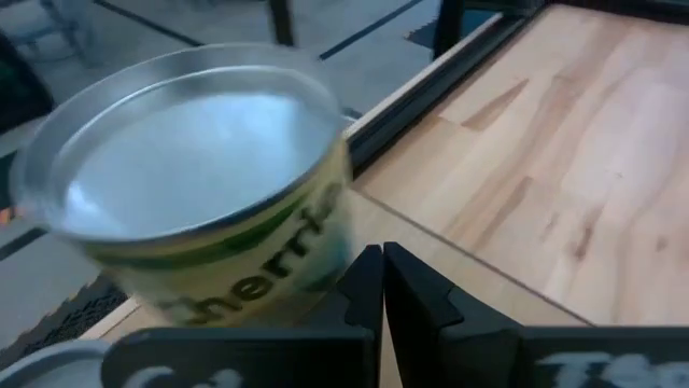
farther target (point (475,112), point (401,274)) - point (475,112)
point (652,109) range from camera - 28.7 centimetres
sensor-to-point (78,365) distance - 11.1 centimetres
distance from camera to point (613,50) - 35.1 centimetres
